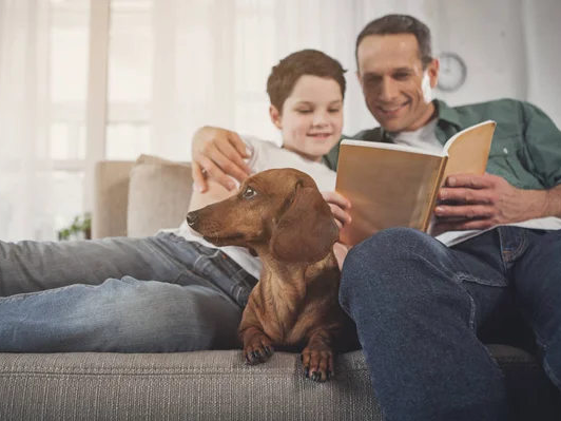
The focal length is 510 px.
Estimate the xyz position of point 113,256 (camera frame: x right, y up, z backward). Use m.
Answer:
(-0.38, -0.11, -1.15)

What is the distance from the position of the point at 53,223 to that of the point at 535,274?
222 cm

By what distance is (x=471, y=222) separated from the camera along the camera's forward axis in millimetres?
1082

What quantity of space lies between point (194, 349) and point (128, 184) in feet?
3.41

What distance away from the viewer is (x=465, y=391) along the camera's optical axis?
1.93 feet

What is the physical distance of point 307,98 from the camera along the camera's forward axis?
1.39 metres

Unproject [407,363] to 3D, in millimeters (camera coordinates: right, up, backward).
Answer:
(153, -184, -613)

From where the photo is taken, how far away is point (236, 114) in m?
2.34

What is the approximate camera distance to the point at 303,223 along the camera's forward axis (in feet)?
2.64

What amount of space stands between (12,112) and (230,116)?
1.08 metres

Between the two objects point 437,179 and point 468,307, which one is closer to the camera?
point 468,307

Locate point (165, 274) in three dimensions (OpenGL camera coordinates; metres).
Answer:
(-0.26, -0.15, -1.14)

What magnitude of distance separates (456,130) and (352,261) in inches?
31.6

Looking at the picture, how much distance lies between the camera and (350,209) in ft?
3.37

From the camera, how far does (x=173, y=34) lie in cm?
240

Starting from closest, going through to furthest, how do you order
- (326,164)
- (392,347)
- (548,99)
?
(392,347) < (326,164) < (548,99)

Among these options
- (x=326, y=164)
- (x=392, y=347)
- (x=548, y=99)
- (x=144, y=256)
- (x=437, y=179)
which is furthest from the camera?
(x=548, y=99)

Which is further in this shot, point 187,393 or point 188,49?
point 188,49

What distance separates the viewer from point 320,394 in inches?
29.0

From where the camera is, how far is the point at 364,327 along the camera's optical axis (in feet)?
2.23

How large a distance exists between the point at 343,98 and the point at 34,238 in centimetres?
170

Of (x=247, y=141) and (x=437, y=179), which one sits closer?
(x=437, y=179)

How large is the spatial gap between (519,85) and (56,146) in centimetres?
221
